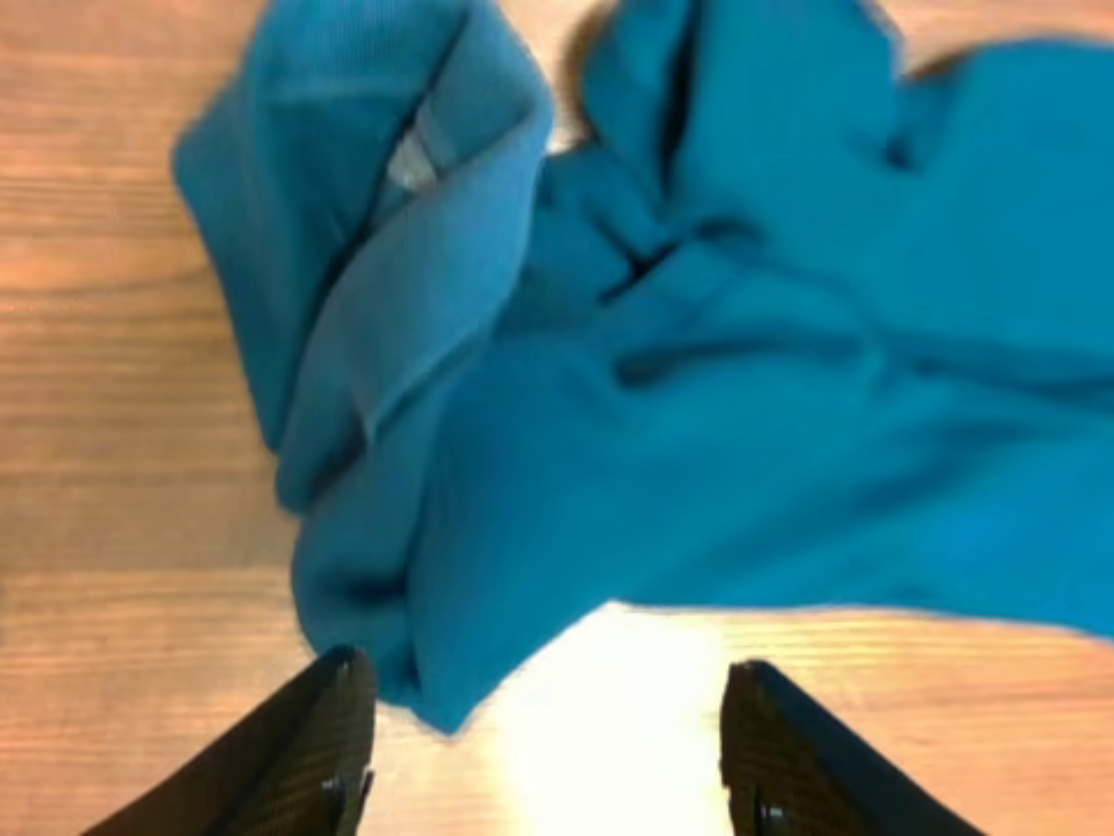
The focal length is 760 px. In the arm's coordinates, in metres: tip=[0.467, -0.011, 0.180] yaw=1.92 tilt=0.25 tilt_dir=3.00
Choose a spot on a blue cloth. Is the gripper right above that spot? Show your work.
Blue cloth: at (834, 347)
Going straight down, the gripper lands at: (494, 406)
Error right in the picture ≈ 0.126 m
Error up in the picture ≈ 0.018 m
Picture right, in the arm's axes = (cos(yaw), sin(yaw)) = (cos(1.92), sin(1.92)) = (-0.342, 0.940)
Picture up, in the arm's axes = (-sin(yaw), cos(yaw)) = (-0.940, -0.342)
Move = error right × picture right + error up × picture up = 0.126 × (-0.342, 0.940) + 0.018 × (-0.940, -0.342) = (-0.060, 0.112) m
Target = tip + move = (0.467, -0.011) + (-0.060, 0.112) = (0.407, 0.101) m
Length of the move = √((-0.060)² + 0.112²) = 0.127 m
Lined up (within 0.02 m)? 0.127 ≥ 0.02, so no
